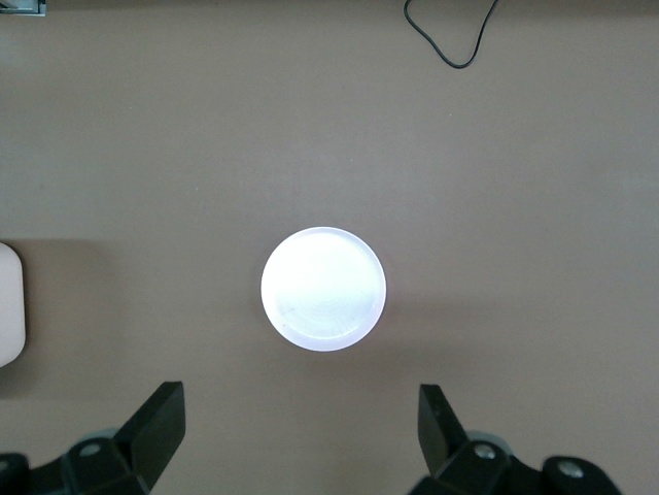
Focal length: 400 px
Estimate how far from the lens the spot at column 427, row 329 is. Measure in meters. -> Somewhere near 0.604m.
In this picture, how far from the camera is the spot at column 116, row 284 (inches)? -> That's 24.7in.
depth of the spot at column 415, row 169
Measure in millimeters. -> Around 595mm.
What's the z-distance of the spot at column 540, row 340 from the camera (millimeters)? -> 597mm from the camera.
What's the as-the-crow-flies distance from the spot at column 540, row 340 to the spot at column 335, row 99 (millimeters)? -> Roughly 476mm.
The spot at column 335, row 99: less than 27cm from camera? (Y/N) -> N
